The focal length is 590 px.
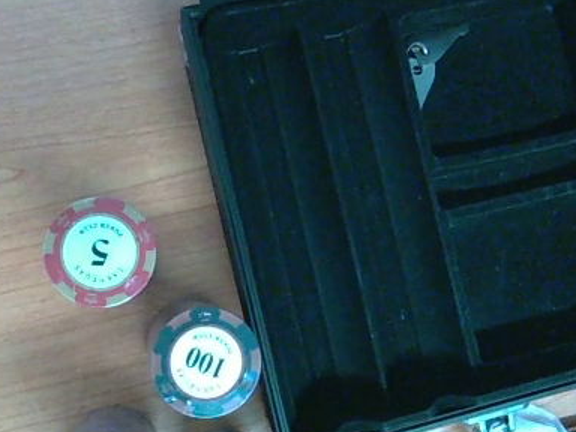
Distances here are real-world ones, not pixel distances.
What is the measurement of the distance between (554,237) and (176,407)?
0.703ft

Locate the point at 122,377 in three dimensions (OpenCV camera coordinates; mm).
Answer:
(-77, 75, 262)

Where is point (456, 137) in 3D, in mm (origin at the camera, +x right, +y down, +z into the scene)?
(83, -38, 310)

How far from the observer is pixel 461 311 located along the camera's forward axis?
0.28 metres

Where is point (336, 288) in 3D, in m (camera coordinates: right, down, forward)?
(0.022, 0.035, 0.279)

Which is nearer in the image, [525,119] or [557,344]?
[557,344]

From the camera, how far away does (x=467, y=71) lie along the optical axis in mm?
316

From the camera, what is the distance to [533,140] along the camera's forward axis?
309mm

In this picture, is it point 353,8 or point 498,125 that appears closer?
point 353,8

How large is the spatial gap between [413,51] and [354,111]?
0.04m

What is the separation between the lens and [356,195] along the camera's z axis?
11.31 inches

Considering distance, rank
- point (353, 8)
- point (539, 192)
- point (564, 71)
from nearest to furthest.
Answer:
point (353, 8) → point (539, 192) → point (564, 71)

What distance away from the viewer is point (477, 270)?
0.991ft

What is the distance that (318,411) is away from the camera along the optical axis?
10.16 inches

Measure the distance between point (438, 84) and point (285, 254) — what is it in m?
0.12

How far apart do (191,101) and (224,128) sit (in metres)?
0.03

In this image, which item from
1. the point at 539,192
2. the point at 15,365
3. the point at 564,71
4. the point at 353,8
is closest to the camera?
the point at 15,365

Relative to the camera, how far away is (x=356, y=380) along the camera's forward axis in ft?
0.89

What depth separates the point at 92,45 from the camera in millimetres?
280

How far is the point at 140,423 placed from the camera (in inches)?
9.34

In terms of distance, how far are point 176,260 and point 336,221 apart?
0.08 metres

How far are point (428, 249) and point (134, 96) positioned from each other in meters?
0.16

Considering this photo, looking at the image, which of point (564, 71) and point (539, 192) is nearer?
point (539, 192)
